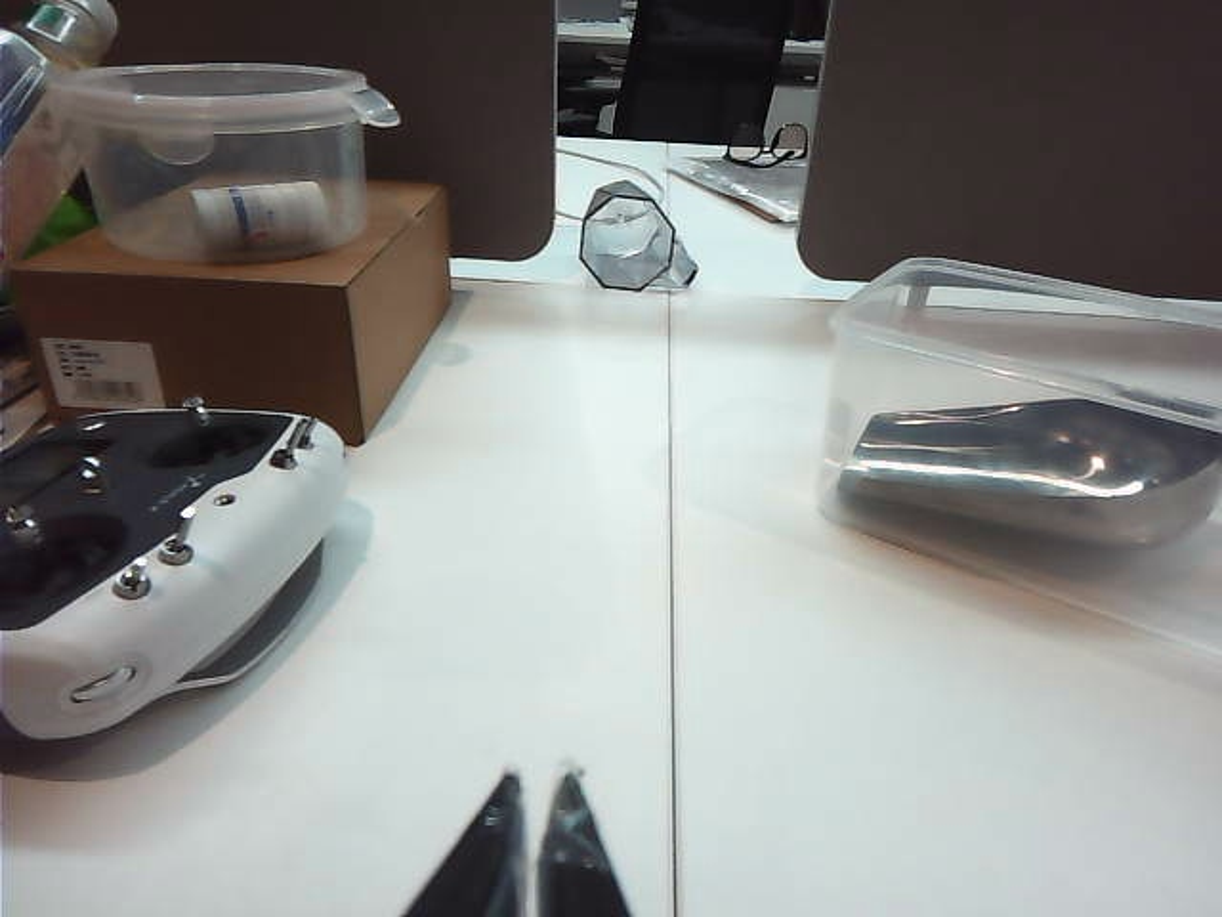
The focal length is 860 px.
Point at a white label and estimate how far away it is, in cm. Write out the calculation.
Position in the image: (92, 369)
Edges: (48, 373), (157, 373)
Apparent span = 157 - 48 = 109 px
Actual span ≈ 6.0 cm
Depth = focal length * actual span / apparent span = 860 * 6.0 / 109 = 47.3 cm
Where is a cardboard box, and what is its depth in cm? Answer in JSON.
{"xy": [249, 304], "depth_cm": 44.7}
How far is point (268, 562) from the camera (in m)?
0.317
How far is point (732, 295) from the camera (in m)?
0.741
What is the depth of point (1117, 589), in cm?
40.0
